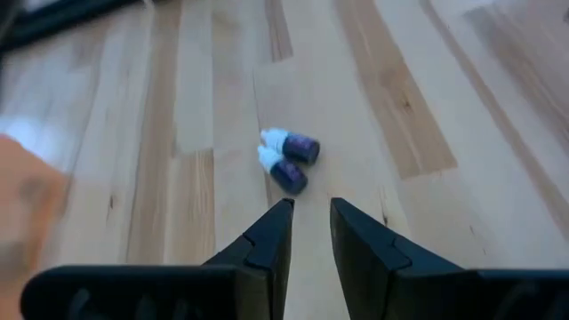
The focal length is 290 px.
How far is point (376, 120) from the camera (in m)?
0.223
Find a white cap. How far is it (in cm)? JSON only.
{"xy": [276, 134], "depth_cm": 22.3}
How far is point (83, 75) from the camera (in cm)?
37.0
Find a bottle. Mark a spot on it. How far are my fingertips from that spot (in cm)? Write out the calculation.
Where the fingertips would meet: at (313, 213), depth ≈ 11.0 cm
Bottle: at (283, 170), depth ≈ 20.6 cm
Forward = object depth − fingertip depth = 20.6 − 11.0 = 9.6 cm
Right of the fingertips ≈ -1.2 cm
Down from the fingertips ≈ -1.4 cm
Distance = √(forward² + right² + down²) = √(9.6² + (-1.2)² + (-1.4)²) = 9.8 cm
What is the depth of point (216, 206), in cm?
22.6
